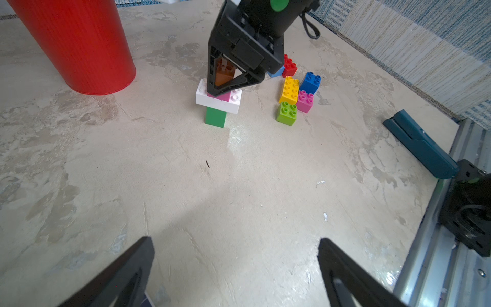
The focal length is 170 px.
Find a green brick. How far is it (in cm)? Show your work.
Pixel: (215, 118)
Edges: (205, 115), (225, 120)
Size in pixels = √((225 − 205)² + (120 − 115)²) = 21 px
True size ≈ 3.1 cm
Distance = focal length × true size ÷ size in pixels = 170 × 3.1 ÷ 21 = 25.1 cm
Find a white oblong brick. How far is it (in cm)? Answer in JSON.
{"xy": [217, 102], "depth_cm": 24.9}
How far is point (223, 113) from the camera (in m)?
0.268
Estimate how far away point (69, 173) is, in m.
0.213
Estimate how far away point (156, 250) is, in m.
0.191
